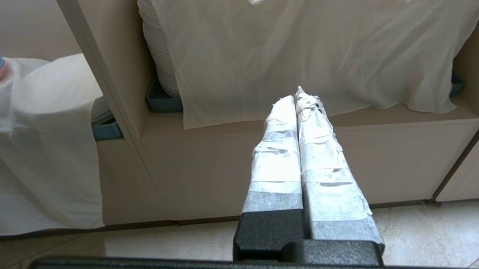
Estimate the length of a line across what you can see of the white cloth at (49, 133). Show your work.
Real size ~ 41.9 cm
Edge pixels: (49, 62), (51, 228)
Size in the image = sqrt((51 - 49)**2 + (228 - 62)**2) = 166 px
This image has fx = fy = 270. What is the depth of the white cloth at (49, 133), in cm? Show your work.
Distance from the camera = focal length * real size / size in the image = 270 * 41.9 / 166 = 68.2 cm
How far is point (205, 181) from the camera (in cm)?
72.8
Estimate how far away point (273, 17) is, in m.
0.553
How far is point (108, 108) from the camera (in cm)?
60.8
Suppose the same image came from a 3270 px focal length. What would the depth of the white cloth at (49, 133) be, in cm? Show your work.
Distance from the camera = focal length * real size / size in the image = 3270 * 41.9 / 166 = 825.4 cm
